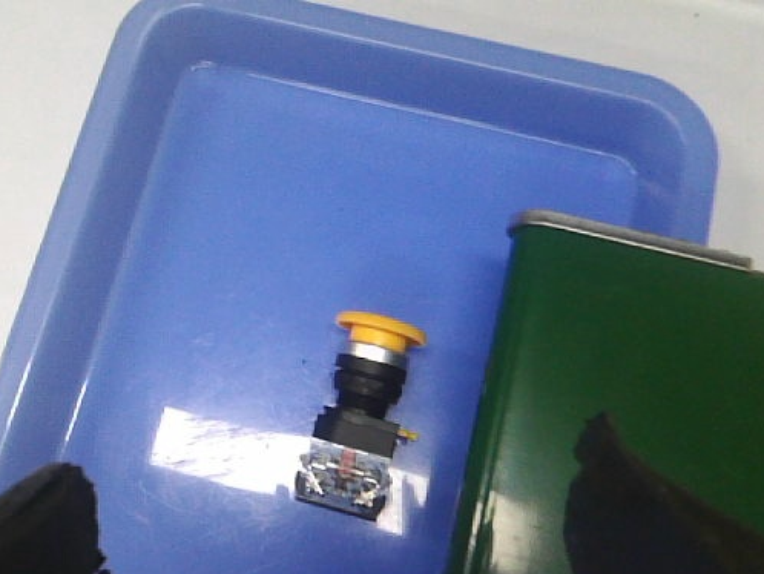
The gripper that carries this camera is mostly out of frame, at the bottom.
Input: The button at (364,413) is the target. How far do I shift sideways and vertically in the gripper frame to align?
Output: 1.5 cm right / 5.7 cm down
